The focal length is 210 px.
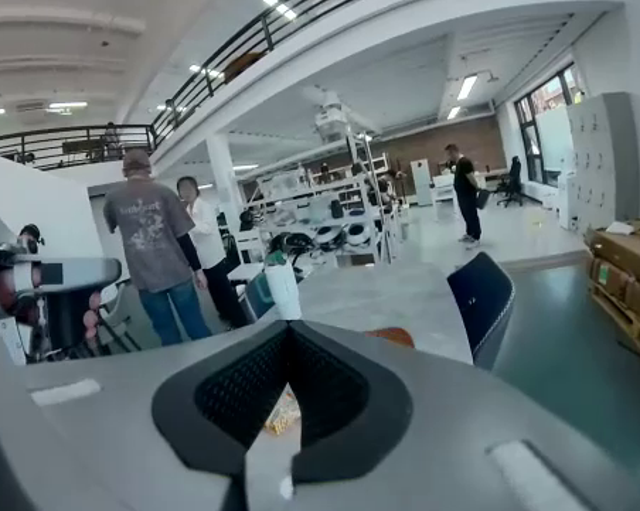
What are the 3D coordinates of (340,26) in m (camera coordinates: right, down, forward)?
(0.260, -2.021, 1.273)

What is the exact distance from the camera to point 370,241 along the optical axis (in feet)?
7.590

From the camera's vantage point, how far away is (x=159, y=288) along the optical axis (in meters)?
1.138

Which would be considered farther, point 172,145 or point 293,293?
point 172,145

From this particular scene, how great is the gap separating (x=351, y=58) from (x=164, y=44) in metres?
4.249

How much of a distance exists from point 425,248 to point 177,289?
3439 mm

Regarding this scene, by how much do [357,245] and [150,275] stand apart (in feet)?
6.314

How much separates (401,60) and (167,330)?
380.3 cm

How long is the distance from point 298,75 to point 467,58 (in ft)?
8.296

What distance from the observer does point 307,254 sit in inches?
105.25

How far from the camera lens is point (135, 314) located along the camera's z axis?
8.507 feet

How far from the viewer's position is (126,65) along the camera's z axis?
291.2 cm

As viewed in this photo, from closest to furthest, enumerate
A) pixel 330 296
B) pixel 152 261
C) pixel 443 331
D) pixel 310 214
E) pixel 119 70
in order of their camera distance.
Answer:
pixel 443 331, pixel 330 296, pixel 152 261, pixel 310 214, pixel 119 70

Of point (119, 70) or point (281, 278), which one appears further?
point (119, 70)

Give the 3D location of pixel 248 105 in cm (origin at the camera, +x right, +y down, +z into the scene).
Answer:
(-85.3, -182.5, 212.3)

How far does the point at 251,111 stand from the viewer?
2201 mm

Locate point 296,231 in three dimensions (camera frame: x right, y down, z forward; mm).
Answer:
(-306, -313, 2797)

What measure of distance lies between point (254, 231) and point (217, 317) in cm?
111.1

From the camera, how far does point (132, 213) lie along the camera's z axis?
97.4 centimetres

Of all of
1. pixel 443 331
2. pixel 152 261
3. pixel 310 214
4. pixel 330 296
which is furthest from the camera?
pixel 310 214

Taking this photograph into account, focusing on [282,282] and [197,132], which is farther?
[197,132]

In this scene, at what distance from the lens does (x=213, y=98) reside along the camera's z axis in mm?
2187

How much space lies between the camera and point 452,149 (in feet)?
9.059
